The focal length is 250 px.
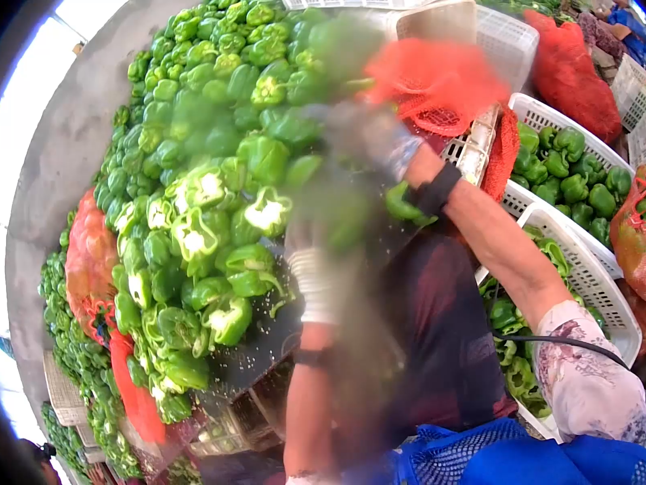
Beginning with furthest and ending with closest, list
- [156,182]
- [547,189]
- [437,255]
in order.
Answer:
[156,182]
[547,189]
[437,255]

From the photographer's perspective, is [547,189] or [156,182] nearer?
[547,189]

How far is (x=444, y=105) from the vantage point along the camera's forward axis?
1.403 ft

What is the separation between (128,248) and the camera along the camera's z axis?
48.4cm

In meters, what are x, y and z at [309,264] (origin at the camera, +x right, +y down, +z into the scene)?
(-0.020, 0.031, 0.356)

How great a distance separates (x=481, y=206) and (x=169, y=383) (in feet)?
2.288

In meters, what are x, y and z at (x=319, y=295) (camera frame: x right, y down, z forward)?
(-0.005, 0.077, 0.360)

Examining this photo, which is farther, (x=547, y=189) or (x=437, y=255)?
(x=547, y=189)

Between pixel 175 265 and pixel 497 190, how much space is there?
2.240 feet

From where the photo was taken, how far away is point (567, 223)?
0.330 m

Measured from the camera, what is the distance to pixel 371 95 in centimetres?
40.8

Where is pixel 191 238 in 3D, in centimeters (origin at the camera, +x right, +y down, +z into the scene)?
(-23.9, -0.8, 40.6)

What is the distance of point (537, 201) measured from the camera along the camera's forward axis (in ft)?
1.232

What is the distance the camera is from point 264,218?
437 mm

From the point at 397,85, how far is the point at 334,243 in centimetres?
33.2

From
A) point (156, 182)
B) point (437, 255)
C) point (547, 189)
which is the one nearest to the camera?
point (437, 255)

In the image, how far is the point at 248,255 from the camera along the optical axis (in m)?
0.400

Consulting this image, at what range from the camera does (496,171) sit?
403 millimetres

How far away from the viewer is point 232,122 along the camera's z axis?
594mm

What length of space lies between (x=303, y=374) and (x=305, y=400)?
0.038 metres

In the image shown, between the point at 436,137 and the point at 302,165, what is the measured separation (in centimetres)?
27.3

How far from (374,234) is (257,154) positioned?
0.256 meters
